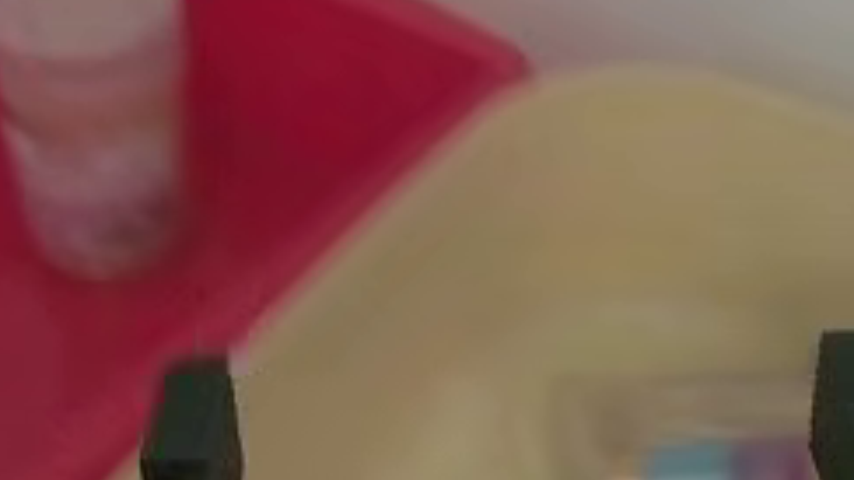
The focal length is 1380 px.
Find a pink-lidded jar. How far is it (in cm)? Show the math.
Pixel: (78, 22)
Edge pixels: (5, 129), (179, 87)
Apparent span = sqrt((179 - 5)**2 + (129 - 87)**2) = 179 px
Physical span ~ 4.5 cm
Distance = focal length * physical span / apparent span = 1380 * 4.5 / 179 = 34.7 cm
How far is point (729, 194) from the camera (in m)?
0.36
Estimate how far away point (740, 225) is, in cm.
35.9
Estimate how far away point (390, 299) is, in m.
0.31
